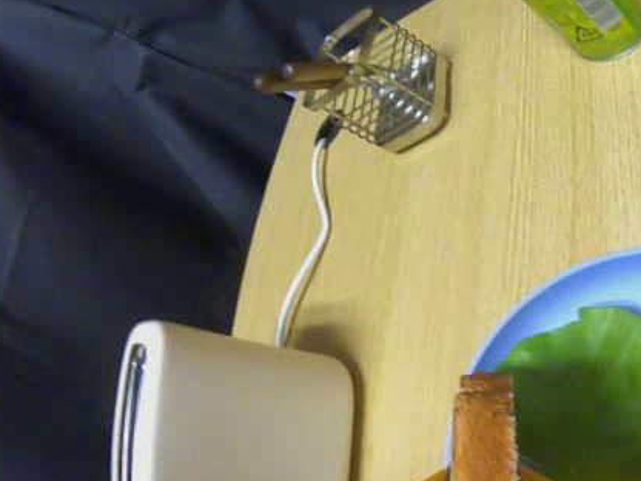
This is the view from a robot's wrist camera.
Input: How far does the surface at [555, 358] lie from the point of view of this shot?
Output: 0.210 m
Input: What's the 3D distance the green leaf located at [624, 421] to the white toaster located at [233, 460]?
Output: 0.230 m
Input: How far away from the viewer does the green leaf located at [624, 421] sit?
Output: 0.165 m
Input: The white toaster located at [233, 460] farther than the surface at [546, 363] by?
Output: 0.075 m
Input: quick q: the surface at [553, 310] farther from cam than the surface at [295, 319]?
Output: no
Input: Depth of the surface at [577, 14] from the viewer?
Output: 0.244 m
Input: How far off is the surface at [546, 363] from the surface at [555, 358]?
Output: 0.006 m
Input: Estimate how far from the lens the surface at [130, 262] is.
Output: 0.902 m
